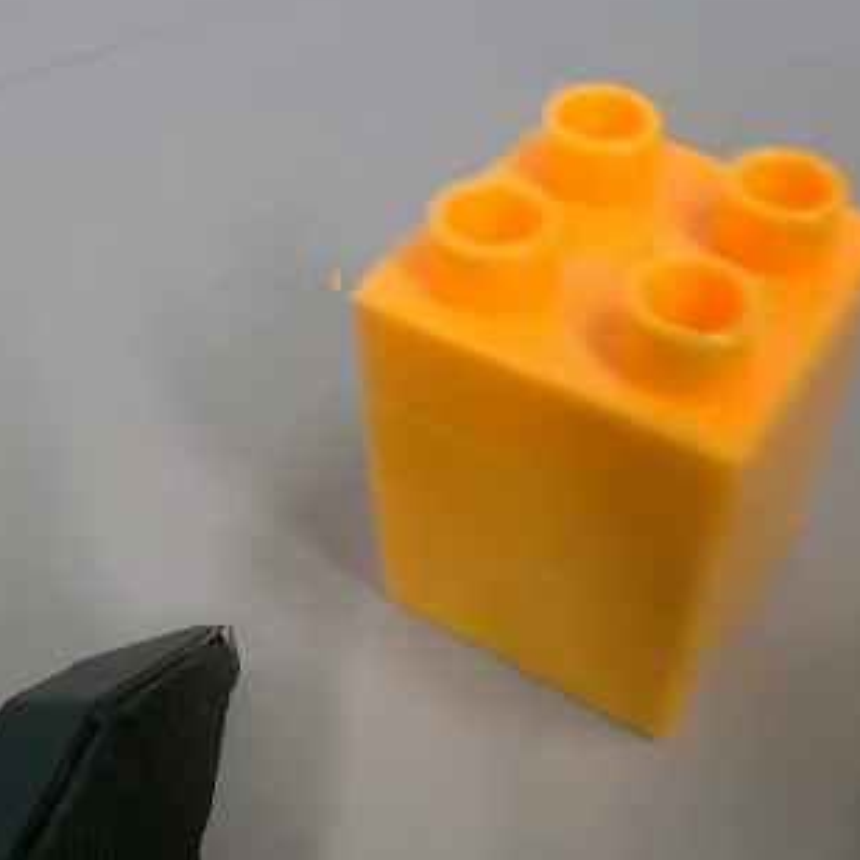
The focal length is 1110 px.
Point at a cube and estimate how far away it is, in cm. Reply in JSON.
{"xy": [604, 467], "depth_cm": 8.0}
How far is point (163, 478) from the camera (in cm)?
11.6
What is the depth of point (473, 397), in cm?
8.1
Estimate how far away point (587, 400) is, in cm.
7.6
